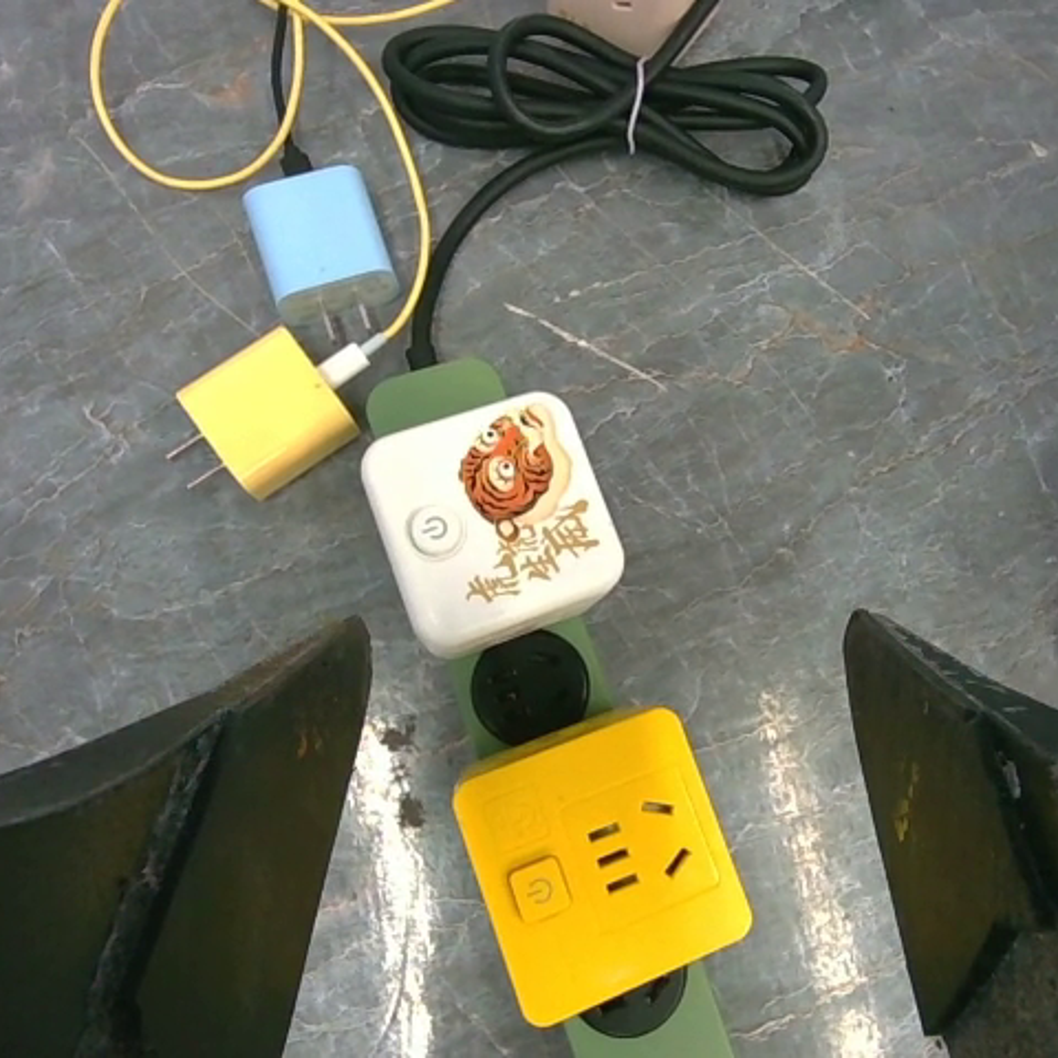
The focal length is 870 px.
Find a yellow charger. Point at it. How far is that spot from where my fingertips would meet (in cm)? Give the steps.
Where the fingertips would meet: pixel (606, 640), depth ≈ 14.9 cm
Yellow charger: pixel (591, 832), depth ≈ 20.6 cm
Forward = object depth - fingertip depth = 20.6 - 14.9 = 5.7 cm
Right of the fingertips ≈ -0.4 cm
Down from the fingertips ≈ 5.3 cm
Total distance = sqrt(forward^2 + right^2 + down^2) = sqrt(5.7^2 + (-0.4)^2 + 5.3^2) = 7.8 cm
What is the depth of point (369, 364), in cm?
31.2
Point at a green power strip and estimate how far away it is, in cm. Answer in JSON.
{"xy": [415, 397], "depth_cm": 28.5}
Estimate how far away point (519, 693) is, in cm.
26.9
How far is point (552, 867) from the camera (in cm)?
20.2
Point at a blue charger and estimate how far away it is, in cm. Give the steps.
Pixel: (311, 219)
Edges: (299, 175), (341, 309)
Apparent size = sqrt((341 - 299)^2 + (309 - 175)^2) = 140 px
Real size ≈ 4.7 cm
Distance from the camera = focal length * real size / apparent size = 870 * 4.7 / 140 = 29.2 cm
